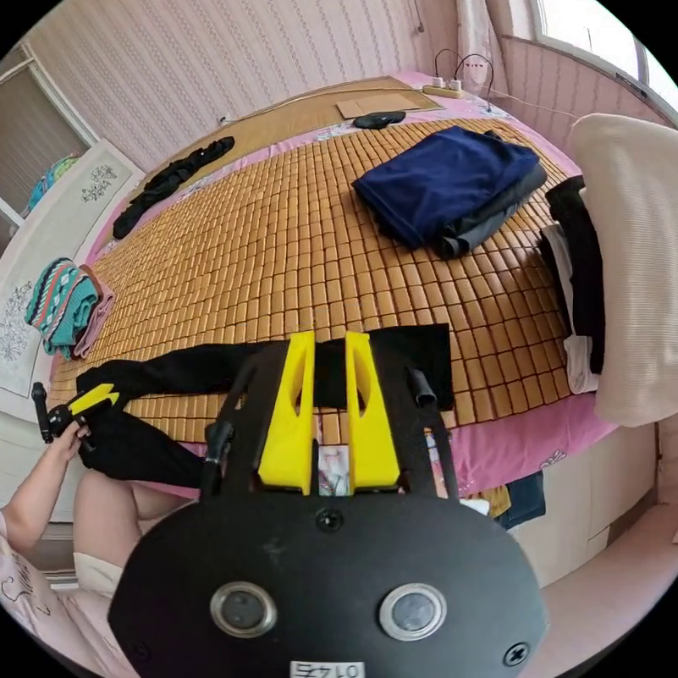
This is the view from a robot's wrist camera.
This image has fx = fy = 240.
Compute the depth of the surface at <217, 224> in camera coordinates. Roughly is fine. ~556 mm
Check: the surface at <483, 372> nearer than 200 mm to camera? no
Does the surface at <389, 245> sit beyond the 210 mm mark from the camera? yes
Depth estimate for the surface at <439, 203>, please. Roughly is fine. ~327 mm
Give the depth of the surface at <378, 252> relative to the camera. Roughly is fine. ~379 mm
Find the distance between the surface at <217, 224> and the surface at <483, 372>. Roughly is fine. ~693 mm
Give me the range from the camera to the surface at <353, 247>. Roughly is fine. ~402 mm
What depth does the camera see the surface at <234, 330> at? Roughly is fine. ~398 mm
